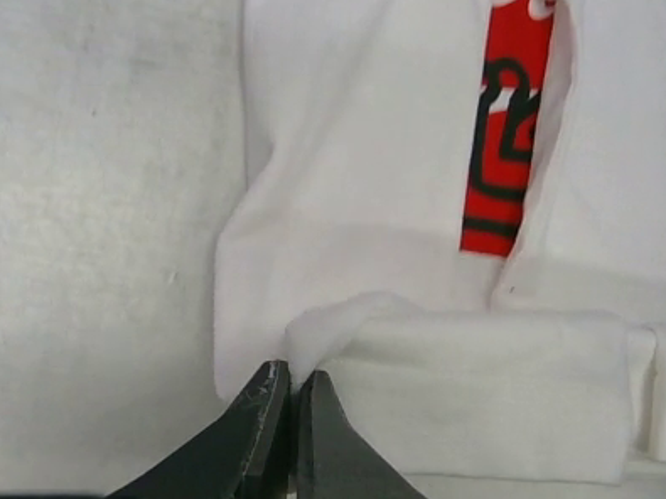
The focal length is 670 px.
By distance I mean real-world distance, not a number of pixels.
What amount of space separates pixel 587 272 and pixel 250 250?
174mm

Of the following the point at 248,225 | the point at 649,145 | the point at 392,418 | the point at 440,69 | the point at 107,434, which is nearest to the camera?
the point at 392,418

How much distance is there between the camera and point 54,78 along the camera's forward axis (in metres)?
0.257

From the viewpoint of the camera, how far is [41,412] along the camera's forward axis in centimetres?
24.4

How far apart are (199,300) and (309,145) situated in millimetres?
81

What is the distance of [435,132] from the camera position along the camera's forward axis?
0.309m

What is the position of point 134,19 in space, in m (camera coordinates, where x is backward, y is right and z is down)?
(-0.269, -0.079, -0.091)

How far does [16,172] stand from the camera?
0.249 metres

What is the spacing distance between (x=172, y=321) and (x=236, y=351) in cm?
2.9

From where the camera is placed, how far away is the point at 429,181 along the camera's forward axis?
0.307m

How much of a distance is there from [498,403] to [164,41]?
19.1 centimetres

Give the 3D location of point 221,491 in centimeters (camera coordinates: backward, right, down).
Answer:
(-7.8, -1.3, 2.9)

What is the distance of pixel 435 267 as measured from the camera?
30.7cm

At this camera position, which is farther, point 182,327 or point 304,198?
point 304,198

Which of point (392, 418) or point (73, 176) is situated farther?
point (73, 176)

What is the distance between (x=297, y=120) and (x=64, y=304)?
0.397 ft

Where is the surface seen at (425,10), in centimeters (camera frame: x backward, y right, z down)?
(-31.2, 4.2, -10.8)

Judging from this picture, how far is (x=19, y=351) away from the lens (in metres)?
0.243

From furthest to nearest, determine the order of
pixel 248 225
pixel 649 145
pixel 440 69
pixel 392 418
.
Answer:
pixel 649 145 > pixel 440 69 > pixel 248 225 > pixel 392 418

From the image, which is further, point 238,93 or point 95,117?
point 238,93

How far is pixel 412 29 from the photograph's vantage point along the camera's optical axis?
12.17 inches

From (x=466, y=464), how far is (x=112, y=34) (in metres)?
0.208

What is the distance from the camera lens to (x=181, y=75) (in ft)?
0.899
